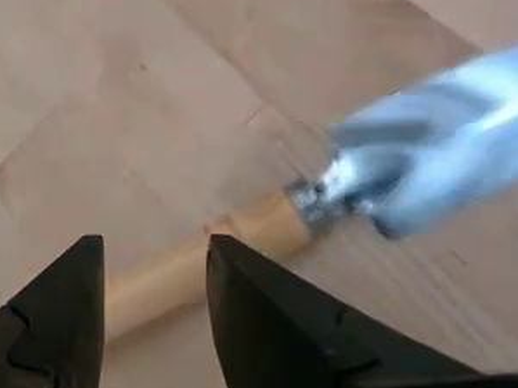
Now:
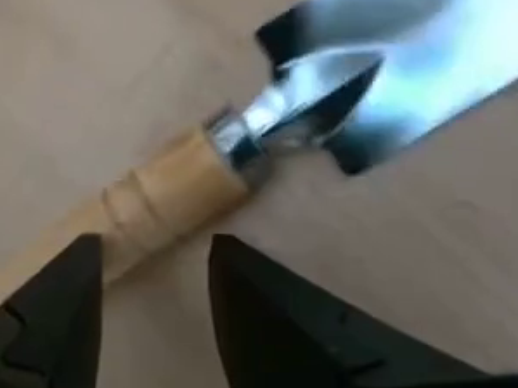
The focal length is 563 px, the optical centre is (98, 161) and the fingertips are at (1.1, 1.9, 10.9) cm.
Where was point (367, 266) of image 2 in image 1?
[395, 303]
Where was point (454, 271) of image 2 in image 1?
[455, 312]
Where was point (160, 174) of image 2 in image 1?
[248, 219]
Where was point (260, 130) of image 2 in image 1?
[326, 197]
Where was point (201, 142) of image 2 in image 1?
[282, 199]
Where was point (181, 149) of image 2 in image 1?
[265, 202]
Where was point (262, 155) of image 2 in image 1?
[326, 214]
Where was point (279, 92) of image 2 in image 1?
[342, 171]
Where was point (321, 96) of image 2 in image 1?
[367, 179]
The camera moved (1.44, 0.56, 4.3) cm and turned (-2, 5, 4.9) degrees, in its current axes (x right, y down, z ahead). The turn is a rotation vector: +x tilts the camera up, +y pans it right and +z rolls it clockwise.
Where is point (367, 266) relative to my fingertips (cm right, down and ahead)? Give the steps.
Same point in image 1: (395, 303)
Lens distortion: small
With the camera's turn undone = (395, 303) rotated by (2, -5, -4.9) degrees = (343, 254)
Disparity in x = 343 - 367 = -24 px
Pixels from centre = 343 - 98 = 245 px
Depth = (focal length * move right - pixels from centre * move ahead) / disparity = (563 * 1.44 - 245 * 4.3) / (-24) = (810.72 - 1053.5) / (-24) = -242.78 / (-24) = 10.1 cm
Right of the camera = (x - centre x) * depth / focal length = (367 - 98) * 10.1 / 563 = 4.8 cm
Down from the camera = (y - centre y) * depth / focal length = (266 - 161) * 10.1 / 563 = 1.9 cm
From the fingertips = (right, down, depth) - fingertips = (4.8, 1.9, 10.1) - (1.1, 1.9, 10.9) = (3.7, 0.0, -0.8) cm
Is that point where the fingertips would close? maybe
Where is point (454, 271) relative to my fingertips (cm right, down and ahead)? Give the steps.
Same point in image 1: (455, 312)
Lens distortion: small
With the camera's turn undone = (455, 312) rotated by (2, -5, -4.9) degrees = (397, 257)
Disparity in x = 397 - 454 = -57 px
Pixels from centre = 397 - 98 = 299 px
Depth = (focal length * move right - pixels from centre * move ahead) / disparity = (563 * 1.44 - 299 * 4.3) / (-57) = (810.72 - 1285.7) / (-57) = -474.98 / (-57) = 8.3 cm
Right of the camera = (x - centre x) * depth / focal length = (454 - 98) * 8.3 / 563 = 5.2 cm
Down from the camera = (y - centre y) * depth / focal length = (271 - 161) * 8.3 / 563 = 1.6 cm
From the fingertips = (right, down, depth) - fingertips = (5.2, 1.6, 8.3) - (1.1, 1.9, 10.9) = (4.1, -0.3, -2.6) cm
Is that point where the fingertips would close? maybe
